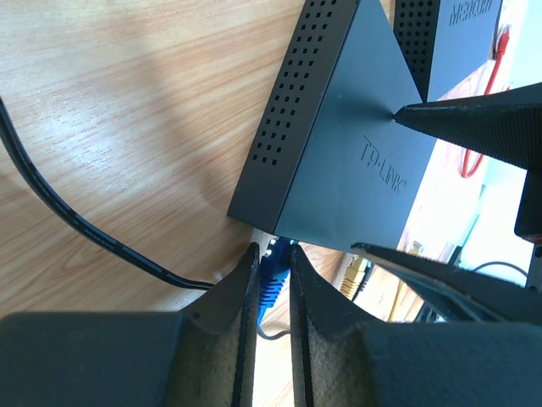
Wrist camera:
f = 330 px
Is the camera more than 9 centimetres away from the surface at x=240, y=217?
yes
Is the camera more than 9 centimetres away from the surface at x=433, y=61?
yes
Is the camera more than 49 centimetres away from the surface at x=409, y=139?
no
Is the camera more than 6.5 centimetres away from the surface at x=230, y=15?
yes
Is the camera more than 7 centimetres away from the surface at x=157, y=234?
yes
